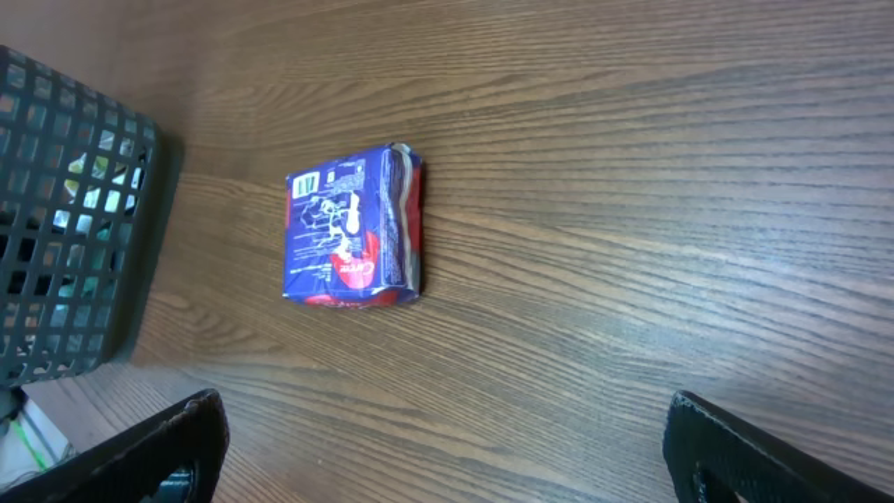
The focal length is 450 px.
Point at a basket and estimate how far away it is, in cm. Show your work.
Location: (85, 186)
Edges: (88, 87), (88, 370)
Span in pixels = 370 − 87 = 283 px
Real span ≈ 35.1 cm
Depth = focal length × real span ÷ span in pixels = 450 × 35.1 ÷ 283 = 55.8 cm
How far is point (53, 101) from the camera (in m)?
0.50
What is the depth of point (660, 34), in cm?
31.6
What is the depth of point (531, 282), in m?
0.33
